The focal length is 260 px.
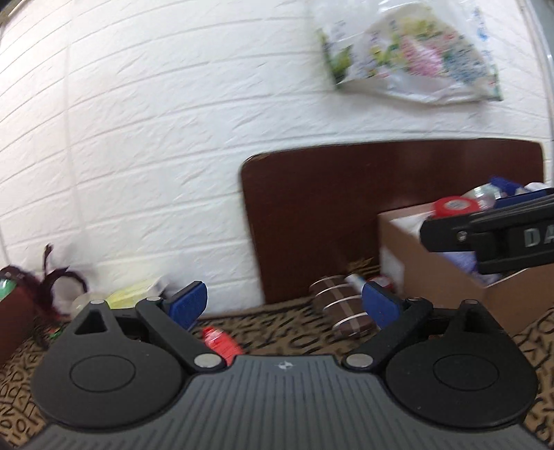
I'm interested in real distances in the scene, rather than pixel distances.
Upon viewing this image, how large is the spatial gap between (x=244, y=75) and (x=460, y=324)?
1.222 ft

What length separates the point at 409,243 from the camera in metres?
0.293

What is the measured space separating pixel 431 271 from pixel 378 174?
0.583ft

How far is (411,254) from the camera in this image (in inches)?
11.55

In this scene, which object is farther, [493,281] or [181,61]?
[181,61]

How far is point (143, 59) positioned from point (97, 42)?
0.360 ft

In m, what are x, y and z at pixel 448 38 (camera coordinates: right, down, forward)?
(0.287, -0.324, 0.294)

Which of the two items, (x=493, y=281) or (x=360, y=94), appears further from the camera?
(x=360, y=94)

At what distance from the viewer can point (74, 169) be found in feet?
0.983

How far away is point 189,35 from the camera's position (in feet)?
0.949

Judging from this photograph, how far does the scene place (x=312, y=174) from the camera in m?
0.357

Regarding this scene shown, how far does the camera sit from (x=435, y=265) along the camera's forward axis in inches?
9.53

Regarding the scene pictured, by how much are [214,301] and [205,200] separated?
0.160 meters

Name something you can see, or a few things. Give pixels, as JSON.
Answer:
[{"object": "red packet", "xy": [221, 343]}]

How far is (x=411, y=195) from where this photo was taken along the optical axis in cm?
39.1

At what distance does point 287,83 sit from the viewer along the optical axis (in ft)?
1.104

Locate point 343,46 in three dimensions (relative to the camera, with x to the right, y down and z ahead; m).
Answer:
(0.080, -0.241, 0.284)

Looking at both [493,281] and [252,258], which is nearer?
[493,281]
